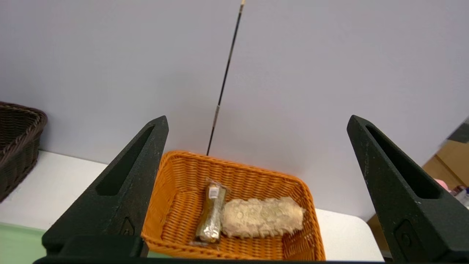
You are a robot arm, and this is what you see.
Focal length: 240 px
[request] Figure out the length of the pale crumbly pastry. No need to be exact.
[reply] 144 mm
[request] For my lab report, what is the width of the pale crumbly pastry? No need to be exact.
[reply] 65 mm
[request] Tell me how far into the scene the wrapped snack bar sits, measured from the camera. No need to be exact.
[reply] 415 mm
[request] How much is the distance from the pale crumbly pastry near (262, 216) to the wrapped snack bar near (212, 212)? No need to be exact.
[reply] 88 mm
